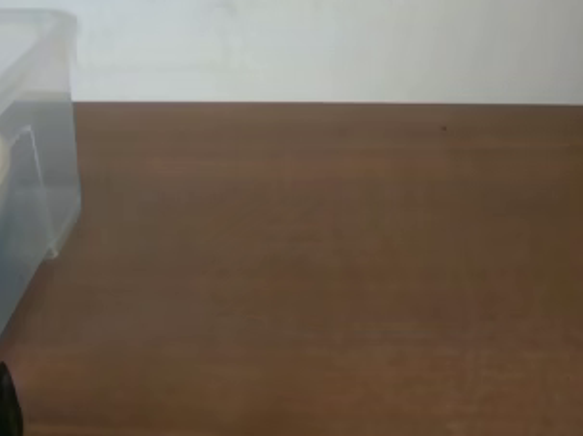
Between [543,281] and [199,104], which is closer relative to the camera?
[543,281]

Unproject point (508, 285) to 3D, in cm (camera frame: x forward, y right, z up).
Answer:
(38.2, 13.4, -4.1)

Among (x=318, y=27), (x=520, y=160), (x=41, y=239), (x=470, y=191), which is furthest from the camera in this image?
(x=318, y=27)

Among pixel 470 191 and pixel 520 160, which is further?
pixel 520 160

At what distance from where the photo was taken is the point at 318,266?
1.322 ft

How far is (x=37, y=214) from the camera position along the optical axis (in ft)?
1.261

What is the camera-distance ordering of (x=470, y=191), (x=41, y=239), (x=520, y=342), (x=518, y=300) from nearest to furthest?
(x=520, y=342) < (x=518, y=300) < (x=41, y=239) < (x=470, y=191)

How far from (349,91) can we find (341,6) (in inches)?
3.36

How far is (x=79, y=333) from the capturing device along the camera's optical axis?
0.359 m

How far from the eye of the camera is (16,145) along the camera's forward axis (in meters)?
0.336

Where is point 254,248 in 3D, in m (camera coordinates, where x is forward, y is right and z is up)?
(0.420, -0.024, -0.020)

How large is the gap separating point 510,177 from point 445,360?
21.2 centimetres

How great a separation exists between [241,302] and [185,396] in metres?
0.073

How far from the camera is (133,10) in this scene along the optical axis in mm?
582

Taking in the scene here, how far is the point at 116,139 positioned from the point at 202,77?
113 millimetres

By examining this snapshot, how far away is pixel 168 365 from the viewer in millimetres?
337

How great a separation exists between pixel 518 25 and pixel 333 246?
31.4 cm

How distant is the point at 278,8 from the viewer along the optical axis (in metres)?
0.576

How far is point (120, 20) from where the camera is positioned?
58.9 cm

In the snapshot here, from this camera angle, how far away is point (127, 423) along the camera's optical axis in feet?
1.009

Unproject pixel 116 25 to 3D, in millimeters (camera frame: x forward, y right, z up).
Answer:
(591, -167, 185)

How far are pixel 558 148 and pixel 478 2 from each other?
15.6 cm

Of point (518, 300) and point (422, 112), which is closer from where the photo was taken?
point (518, 300)
